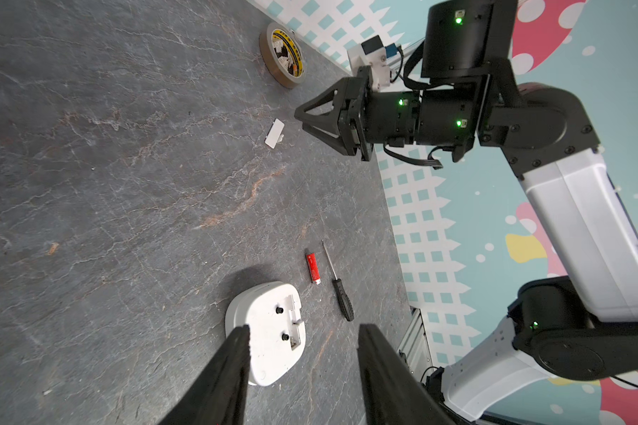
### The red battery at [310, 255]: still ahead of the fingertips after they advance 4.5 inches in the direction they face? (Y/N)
Y

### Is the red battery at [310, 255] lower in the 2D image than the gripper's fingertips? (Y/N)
N

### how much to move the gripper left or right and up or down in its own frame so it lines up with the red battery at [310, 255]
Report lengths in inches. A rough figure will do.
right by 1 inch, then down by 6 inches

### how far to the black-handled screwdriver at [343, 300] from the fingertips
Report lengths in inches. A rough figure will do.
14 inches

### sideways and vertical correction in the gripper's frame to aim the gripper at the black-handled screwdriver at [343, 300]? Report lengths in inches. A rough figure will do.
right by 3 inches, then down by 10 inches

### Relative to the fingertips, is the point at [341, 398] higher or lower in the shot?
lower

